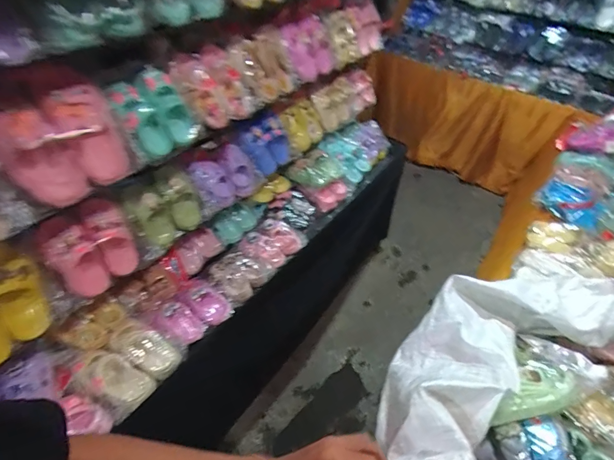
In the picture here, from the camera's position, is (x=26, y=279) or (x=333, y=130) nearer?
(x=26, y=279)

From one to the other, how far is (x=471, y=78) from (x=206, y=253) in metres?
2.167

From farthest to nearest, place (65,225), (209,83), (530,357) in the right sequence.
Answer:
(209,83), (65,225), (530,357)

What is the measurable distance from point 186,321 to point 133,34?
0.648m

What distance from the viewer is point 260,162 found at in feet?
3.659

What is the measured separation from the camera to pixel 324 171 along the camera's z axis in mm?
1267

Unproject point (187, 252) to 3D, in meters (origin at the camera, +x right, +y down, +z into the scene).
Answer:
(-0.351, 0.067, 1.022)

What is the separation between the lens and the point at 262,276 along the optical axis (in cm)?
101.4

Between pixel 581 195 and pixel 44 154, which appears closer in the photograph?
pixel 44 154

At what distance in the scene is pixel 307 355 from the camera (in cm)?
157.7

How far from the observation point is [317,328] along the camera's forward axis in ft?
5.423

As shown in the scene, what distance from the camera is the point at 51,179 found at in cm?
63.8

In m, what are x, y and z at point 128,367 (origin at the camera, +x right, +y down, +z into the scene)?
(-0.408, 0.315, 0.796)

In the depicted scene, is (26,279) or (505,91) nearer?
(26,279)

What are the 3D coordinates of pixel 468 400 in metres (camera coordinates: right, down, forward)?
(0.225, 0.238, 0.485)

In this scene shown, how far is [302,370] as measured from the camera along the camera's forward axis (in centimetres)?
153.3

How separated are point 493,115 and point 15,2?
246.3 cm

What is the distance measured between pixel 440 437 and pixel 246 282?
2.159 ft

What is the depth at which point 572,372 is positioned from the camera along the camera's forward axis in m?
0.584

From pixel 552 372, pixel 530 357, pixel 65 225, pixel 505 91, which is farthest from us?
pixel 505 91

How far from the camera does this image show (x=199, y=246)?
1.051 meters

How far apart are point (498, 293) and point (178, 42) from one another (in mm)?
834

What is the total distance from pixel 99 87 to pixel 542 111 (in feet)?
7.724
